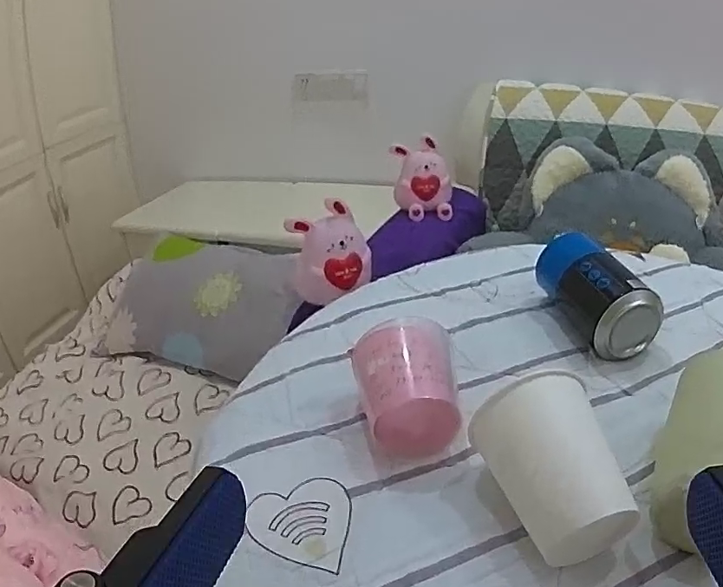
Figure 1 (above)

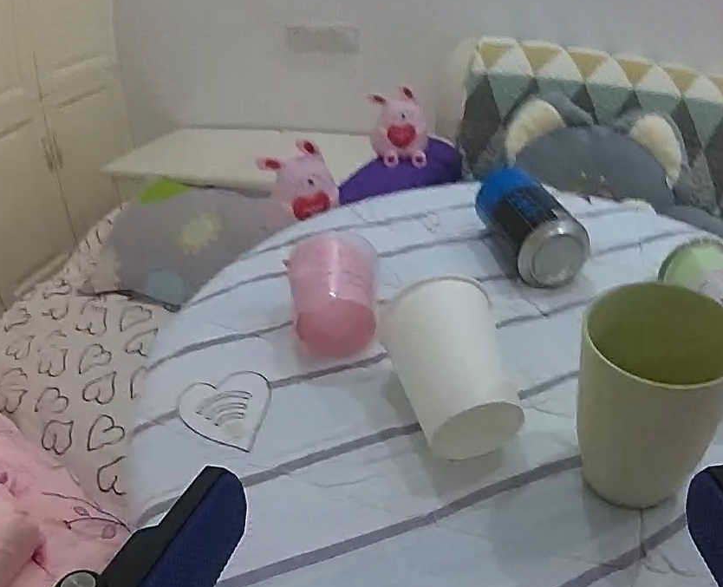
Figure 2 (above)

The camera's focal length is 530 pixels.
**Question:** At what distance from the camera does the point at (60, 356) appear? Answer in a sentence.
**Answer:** It's roughly 1081 mm from the lens.

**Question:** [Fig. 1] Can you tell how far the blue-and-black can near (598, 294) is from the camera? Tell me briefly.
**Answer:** 367 mm.

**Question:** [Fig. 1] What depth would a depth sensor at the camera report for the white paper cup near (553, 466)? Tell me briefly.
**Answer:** Maybe 233 mm.

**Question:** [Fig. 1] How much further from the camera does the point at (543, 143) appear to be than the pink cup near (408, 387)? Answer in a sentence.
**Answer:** I'd say 756 mm.

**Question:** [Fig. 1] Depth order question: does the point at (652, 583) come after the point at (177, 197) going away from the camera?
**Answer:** no

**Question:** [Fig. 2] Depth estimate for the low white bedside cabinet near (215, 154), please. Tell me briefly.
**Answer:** 1542 mm.

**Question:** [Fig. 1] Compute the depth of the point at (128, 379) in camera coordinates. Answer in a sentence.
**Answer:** That's 1154 mm.

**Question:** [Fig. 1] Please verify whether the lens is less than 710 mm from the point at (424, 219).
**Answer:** no

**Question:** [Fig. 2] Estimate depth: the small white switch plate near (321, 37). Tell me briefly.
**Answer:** Estimated at 1433 mm.

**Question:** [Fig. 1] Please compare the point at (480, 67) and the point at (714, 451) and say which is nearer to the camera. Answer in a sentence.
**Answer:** Pretty sure it's the point at (714, 451).

